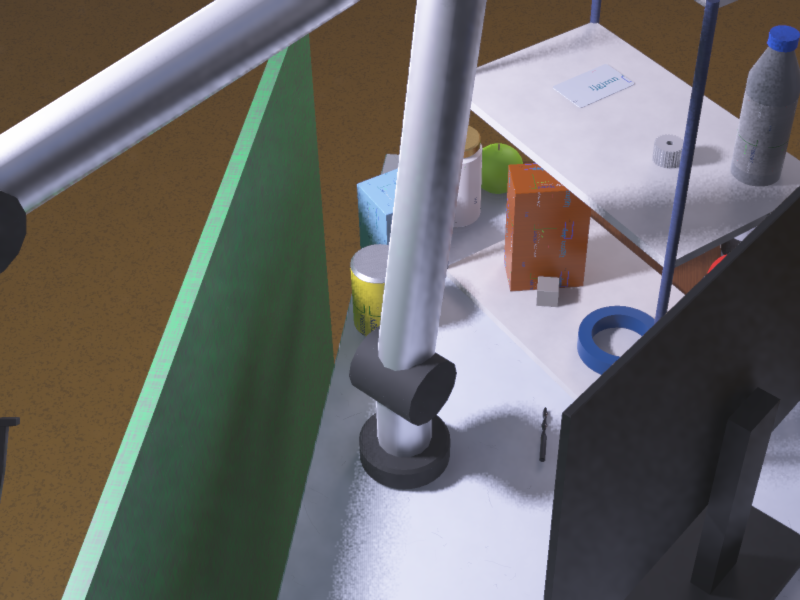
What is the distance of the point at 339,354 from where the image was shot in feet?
5.627

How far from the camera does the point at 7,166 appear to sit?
3.409ft

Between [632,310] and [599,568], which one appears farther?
[632,310]

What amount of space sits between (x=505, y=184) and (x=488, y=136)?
4.439 ft

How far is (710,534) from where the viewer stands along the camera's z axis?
136.8 cm

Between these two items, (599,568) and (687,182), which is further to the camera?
(687,182)

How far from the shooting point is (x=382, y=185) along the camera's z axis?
1.760m

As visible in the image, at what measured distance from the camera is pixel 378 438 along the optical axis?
5.114ft

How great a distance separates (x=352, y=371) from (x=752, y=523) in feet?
1.599

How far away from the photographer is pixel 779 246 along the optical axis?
1.132m

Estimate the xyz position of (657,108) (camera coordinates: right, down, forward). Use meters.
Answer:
(0.304, -0.226, 1.551)

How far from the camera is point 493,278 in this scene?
179.6cm

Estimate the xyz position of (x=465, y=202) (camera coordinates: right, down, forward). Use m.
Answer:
(0.093, -0.138, 1.858)

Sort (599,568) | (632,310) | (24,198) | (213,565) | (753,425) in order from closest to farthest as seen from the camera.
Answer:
(24,198) → (599,568) → (753,425) → (213,565) → (632,310)

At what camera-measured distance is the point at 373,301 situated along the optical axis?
5.513 ft

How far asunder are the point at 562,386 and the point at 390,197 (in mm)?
338

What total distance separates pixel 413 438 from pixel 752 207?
0.461 metres

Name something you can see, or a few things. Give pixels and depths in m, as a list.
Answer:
- bottle (768,111): 1.374 m
- block (547,291): 1.735 m
